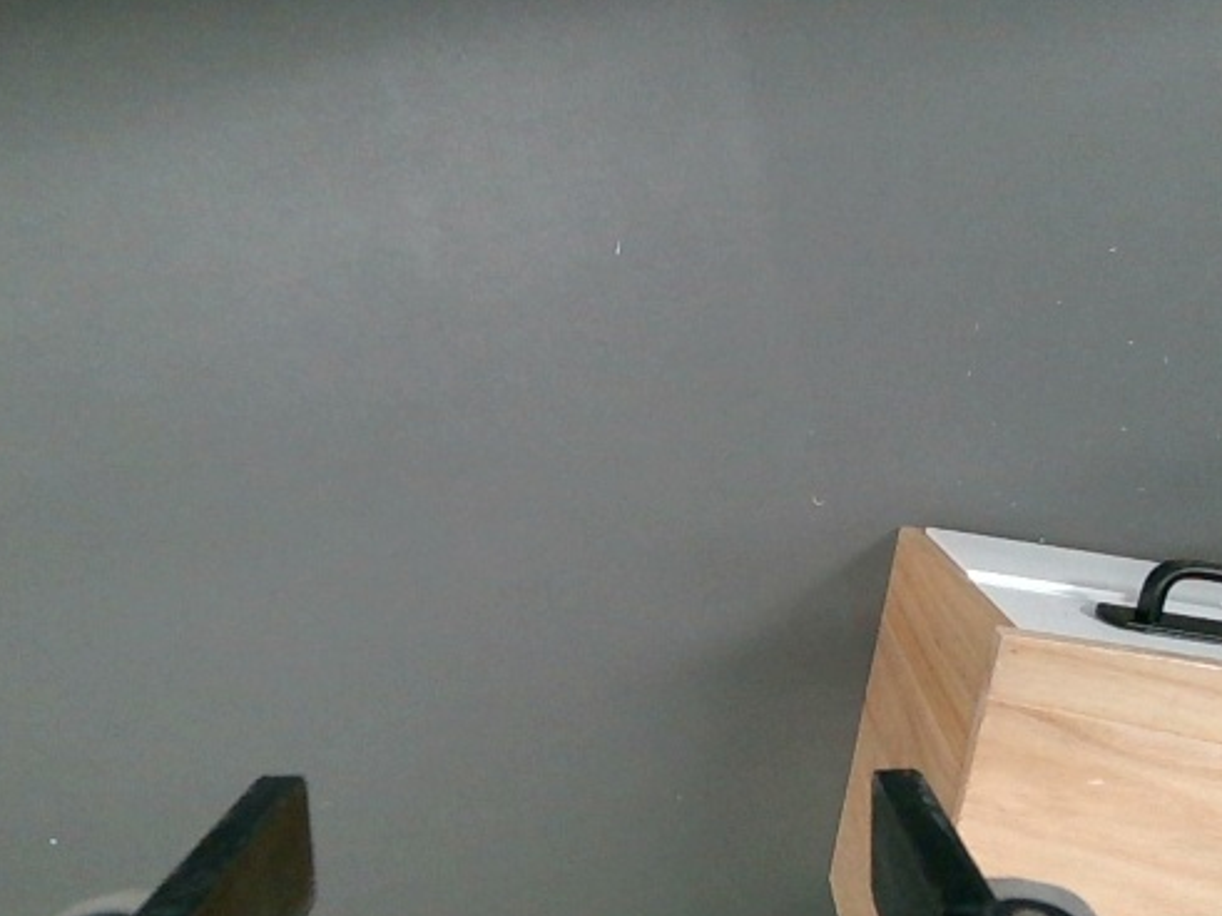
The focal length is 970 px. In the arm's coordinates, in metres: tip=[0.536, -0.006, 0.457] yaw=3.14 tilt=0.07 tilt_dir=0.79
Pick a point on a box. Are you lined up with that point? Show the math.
Box: at (1146, 787)
Going straight down, the gripper lands at: (675, 467)
Gap right in the picture ~ 0.213 m
Gap up in the picture ~ -0.120 m
Picture right, in the arm's axes = (cos(yaw), sin(yaw)) = (cos(3.14), sin(3.14)) = (-1.000, 0.002)
Picture up, in the arm's axes = (-sin(yaw), cos(yaw)) = (-0.002, -1.000)
Move = gap right * picture right + gap up * picture up = 0.213 * (-1.000, 0.002) + (-0.120) * (-0.002, -1.000) = (-0.213, 0.120) m
New position = tip + move = (0.536, -0.006) + (-0.213, 0.120) = (0.323, 0.114) m
Length of the move = sqrt((-0.213)**2 + 0.120**2) = 0.244 m
Lined up (within 0.02 m)? 0.244 >= 0.02, so no
